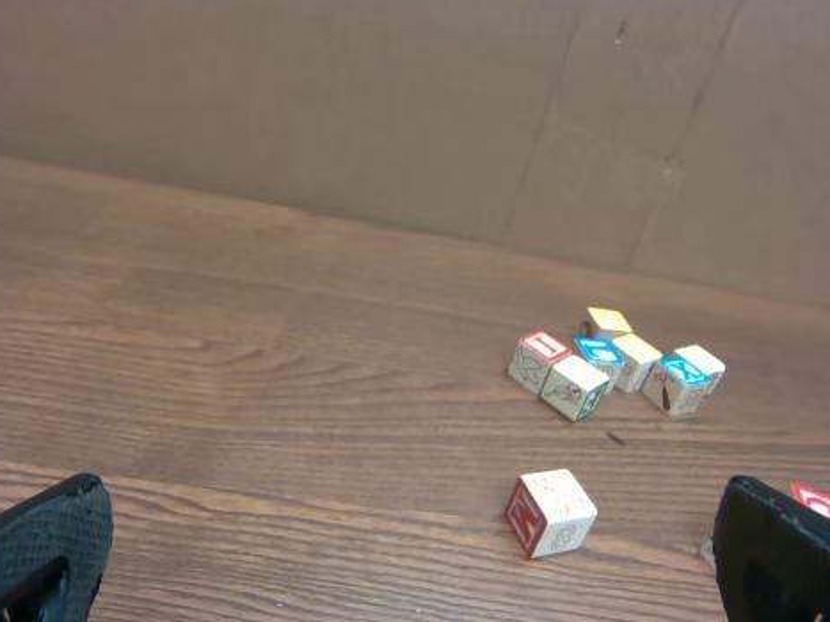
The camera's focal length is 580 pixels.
1. Is the cube near (676, 384) under 29 mm across?
1: Yes
2: No
2
2. Does the pale block near (640, 354) need to be pushed right or left to be horizontally centred in the photo?
1: left
2: right
1
3. Considering the location of the pale block near (640, 354), what displacement along the camera's left/right, up/down and forward/back would the cube near (676, 384) need to reach it?
1: right: 20 mm; up: 21 mm; forward: 14 mm
2: right: 20 mm; down: 21 mm; forward: 14 mm
3: left: 20 mm; down: 21 mm; forward: 14 mm
4: left: 20 mm; up: 21 mm; forward: 14 mm
4
